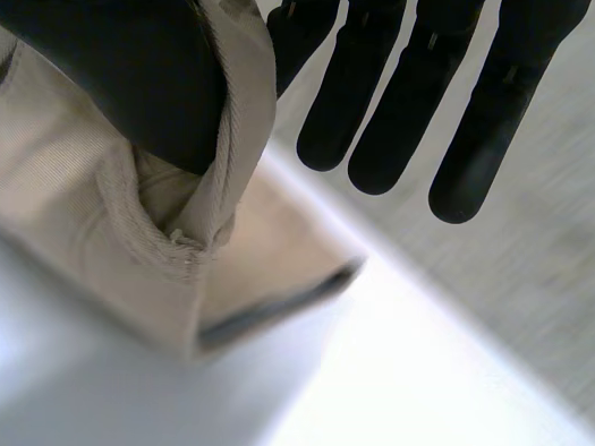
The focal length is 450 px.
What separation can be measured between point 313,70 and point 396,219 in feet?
0.720

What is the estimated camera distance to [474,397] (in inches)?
18.33

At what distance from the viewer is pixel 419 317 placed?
52.9cm

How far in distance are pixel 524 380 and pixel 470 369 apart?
0.272 ft

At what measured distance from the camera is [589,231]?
0.495 metres

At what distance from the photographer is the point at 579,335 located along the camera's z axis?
517 millimetres

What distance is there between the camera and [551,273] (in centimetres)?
51.4

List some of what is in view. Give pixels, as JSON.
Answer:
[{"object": "trousers", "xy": [61, 223]}]

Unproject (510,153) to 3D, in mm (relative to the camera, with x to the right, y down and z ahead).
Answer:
(248, -81, 506)

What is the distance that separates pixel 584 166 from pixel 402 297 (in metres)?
0.253

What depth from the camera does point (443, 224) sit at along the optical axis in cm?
54.3

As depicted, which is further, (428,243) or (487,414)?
(428,243)

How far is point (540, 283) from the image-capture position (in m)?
0.520

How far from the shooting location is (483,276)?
0.537 m

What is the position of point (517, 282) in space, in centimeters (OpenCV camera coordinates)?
(26.3, 7.1, 52.4)

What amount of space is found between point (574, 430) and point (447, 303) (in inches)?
8.28
